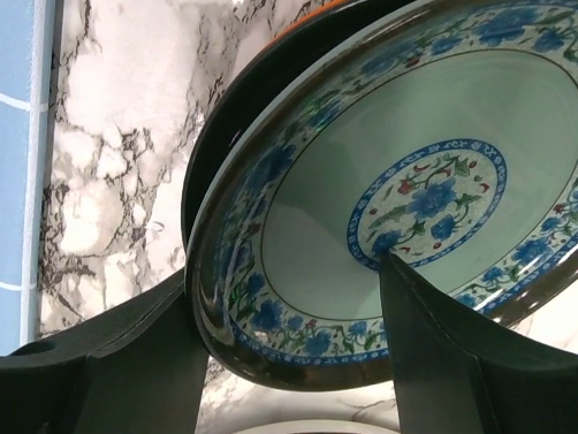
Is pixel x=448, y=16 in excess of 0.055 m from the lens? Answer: Yes.
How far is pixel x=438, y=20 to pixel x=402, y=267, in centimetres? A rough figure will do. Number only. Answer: 7
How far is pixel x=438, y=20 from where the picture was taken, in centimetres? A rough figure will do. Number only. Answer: 8
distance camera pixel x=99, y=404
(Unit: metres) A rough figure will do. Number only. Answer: 0.07
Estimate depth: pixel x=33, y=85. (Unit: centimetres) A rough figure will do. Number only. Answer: 15
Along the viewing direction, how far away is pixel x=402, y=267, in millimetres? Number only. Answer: 124
